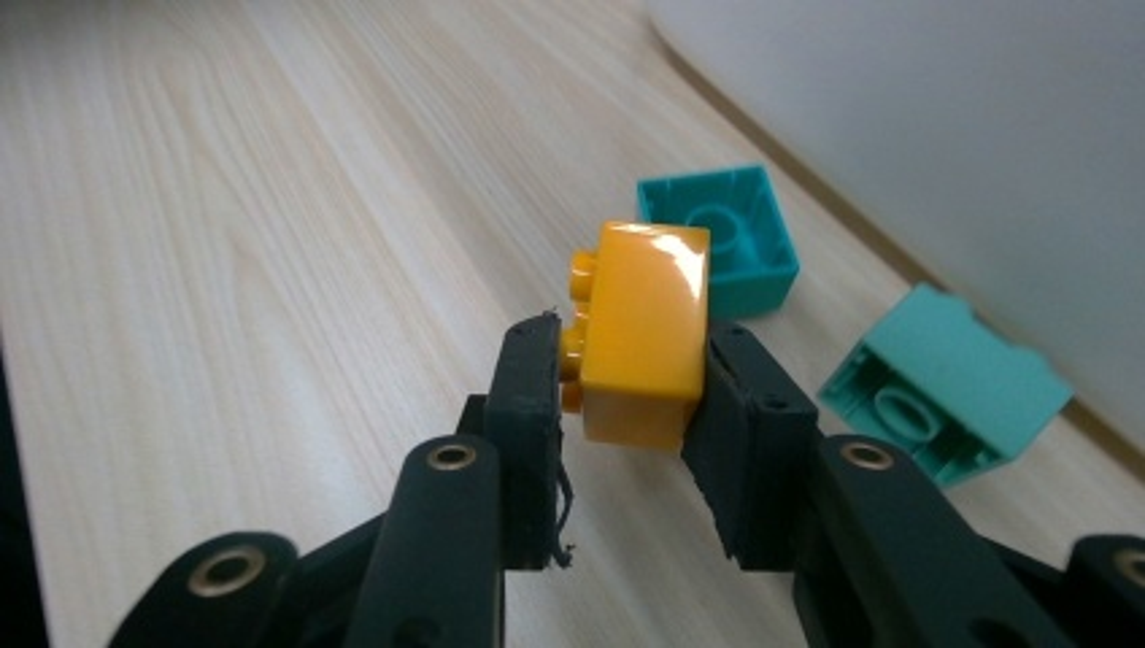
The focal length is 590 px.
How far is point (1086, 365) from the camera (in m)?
0.12
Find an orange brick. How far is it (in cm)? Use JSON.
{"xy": [644, 330], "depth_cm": 9.2}
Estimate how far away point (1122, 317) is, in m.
0.10
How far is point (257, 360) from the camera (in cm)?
15.5
